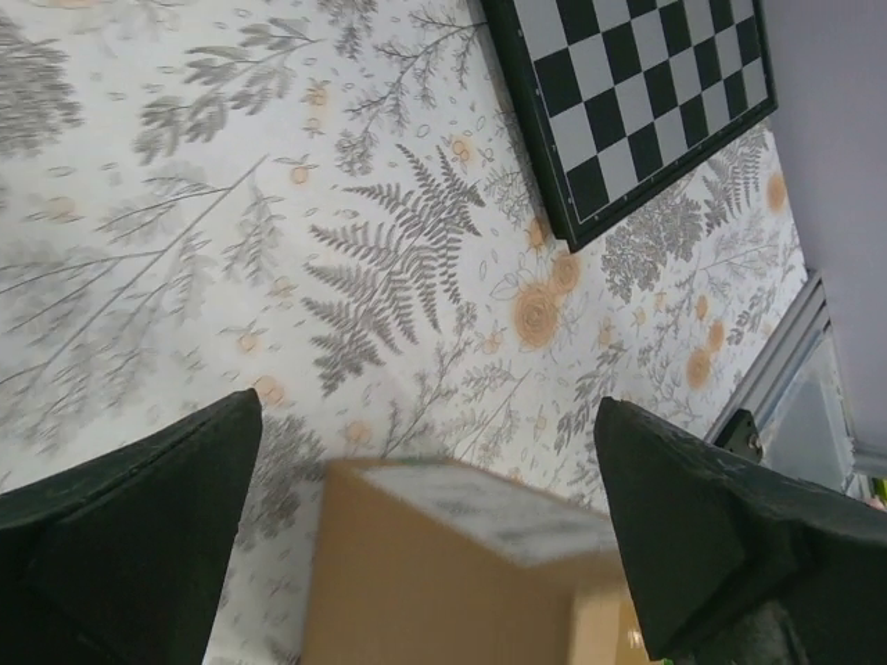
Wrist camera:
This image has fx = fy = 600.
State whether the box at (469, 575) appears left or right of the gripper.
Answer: right
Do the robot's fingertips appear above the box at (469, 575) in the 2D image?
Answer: yes
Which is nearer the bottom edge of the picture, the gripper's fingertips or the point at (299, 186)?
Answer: the gripper's fingertips
